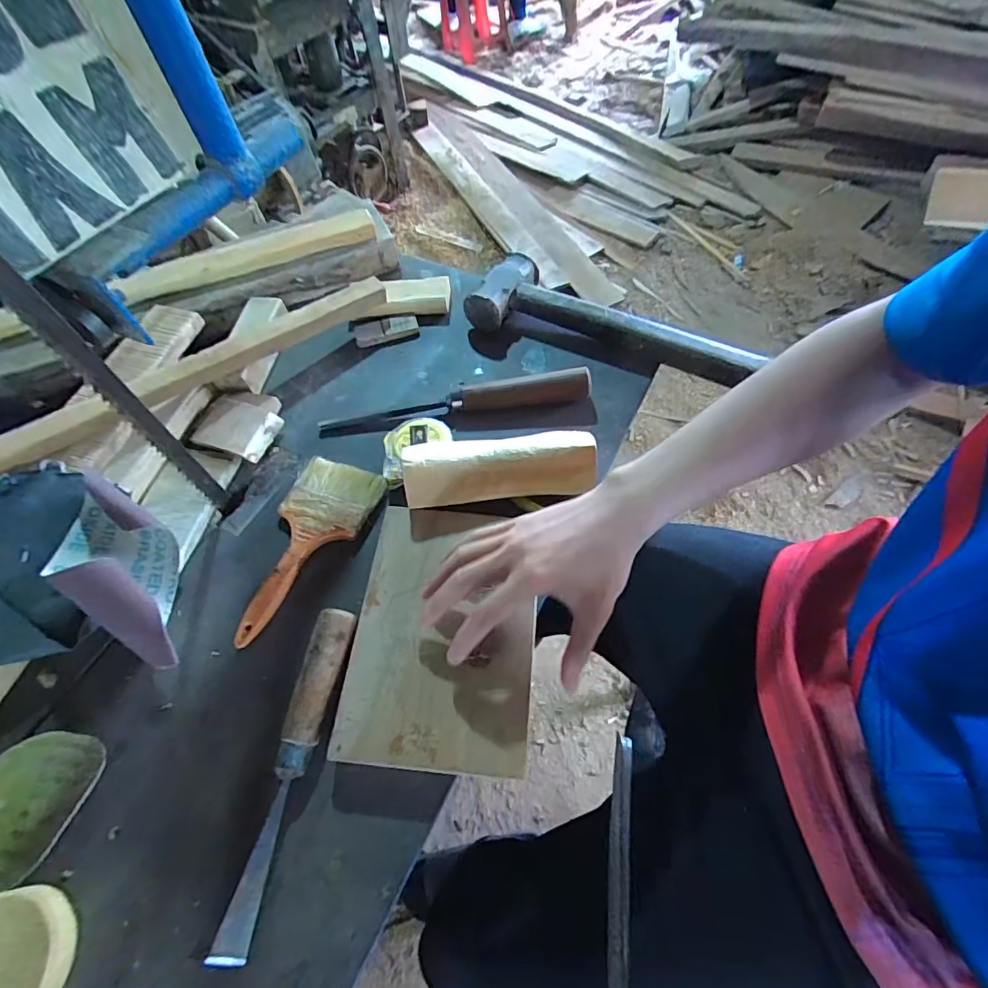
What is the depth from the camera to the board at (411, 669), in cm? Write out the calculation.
Edges: (430, 510), (430, 772)
True size across the view ≈ 21.3 cm
Apparent size = 772 − 510 = 262 px
Focal length ≈ 490 px
Distance from the camera = focal length × true size ÷ apparent size = 490 × 21.3 ÷ 262 = 39.8 cm
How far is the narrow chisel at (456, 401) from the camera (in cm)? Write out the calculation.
Edges: (321, 423), (590, 385)
True size across the view ≈ 29.6 cm
Apparent size = √((590 − 321)² + (423 − 385)²) = 272 px
Distance from the camera = focal length × true size ÷ apparent size = 490 × 29.6 ÷ 272 = 53.3 cm
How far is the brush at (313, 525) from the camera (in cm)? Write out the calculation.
Edges: (357, 467), (235, 647)
True size across the view ≈ 20.5 cm
Apparent size = √((357 − 235)² + (647 − 467)²) = 217 px
Distance from the camera = focal length × true size ÷ apparent size = 490 × 20.5 ÷ 217 = 46.3 cm
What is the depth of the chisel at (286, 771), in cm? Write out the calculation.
Edges: (341, 611), (222, 968)
True size across the view ≈ 27.3 cm
Apparent size = √((341 − 222)² + (968 − 611)²) = 376 px
Distance from the camera = focal length × true size ÷ apparent size = 490 × 27.3 ÷ 376 = 35.6 cm
